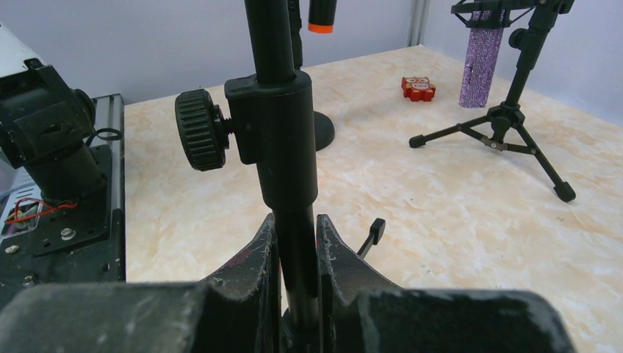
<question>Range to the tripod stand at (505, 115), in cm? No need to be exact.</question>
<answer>40 cm</answer>
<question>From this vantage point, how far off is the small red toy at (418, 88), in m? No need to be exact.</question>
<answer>0.57 m</answer>
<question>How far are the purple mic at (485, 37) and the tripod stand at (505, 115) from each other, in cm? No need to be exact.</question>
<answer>10 cm</answer>
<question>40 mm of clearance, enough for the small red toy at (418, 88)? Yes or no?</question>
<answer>no</answer>
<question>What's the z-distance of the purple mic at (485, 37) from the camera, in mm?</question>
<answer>399 mm</answer>
